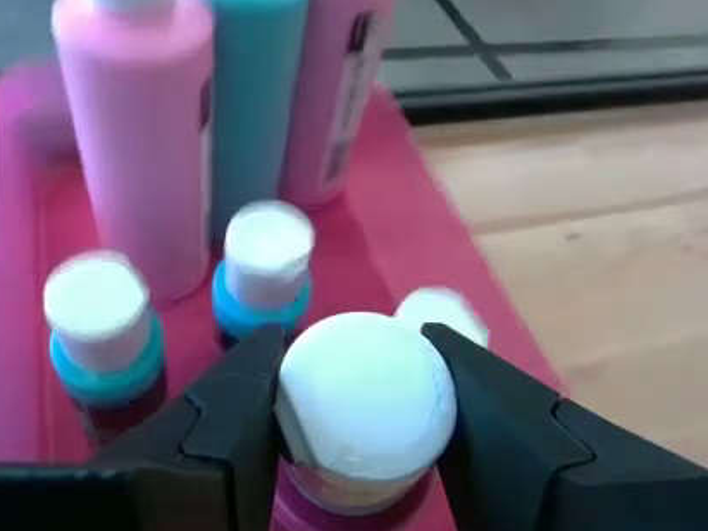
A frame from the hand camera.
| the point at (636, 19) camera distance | 258.5 centimetres. |
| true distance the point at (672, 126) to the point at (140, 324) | 44.3 centimetres. |
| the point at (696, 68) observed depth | 47.9 centimetres. |
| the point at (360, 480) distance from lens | 8.2 centimetres. |
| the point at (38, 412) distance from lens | 21.4 centimetres. |
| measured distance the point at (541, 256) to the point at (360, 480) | 27.7 centimetres. |
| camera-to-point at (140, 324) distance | 15.2 centimetres. |
